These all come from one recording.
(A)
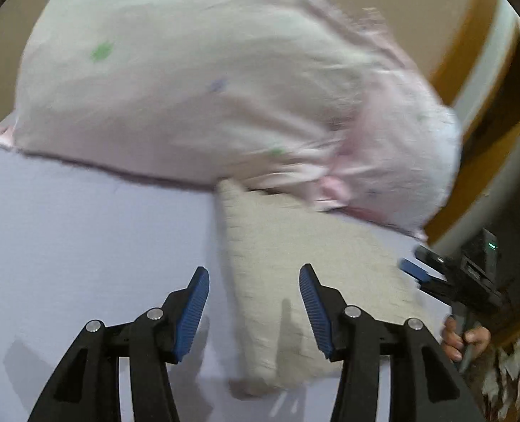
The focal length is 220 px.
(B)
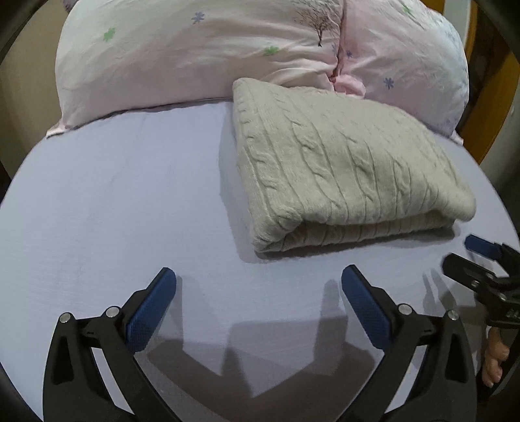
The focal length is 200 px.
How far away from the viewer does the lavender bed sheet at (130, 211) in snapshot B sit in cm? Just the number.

13.1

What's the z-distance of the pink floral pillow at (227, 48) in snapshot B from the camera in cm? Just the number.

19.7

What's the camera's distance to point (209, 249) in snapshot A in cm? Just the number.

22.2

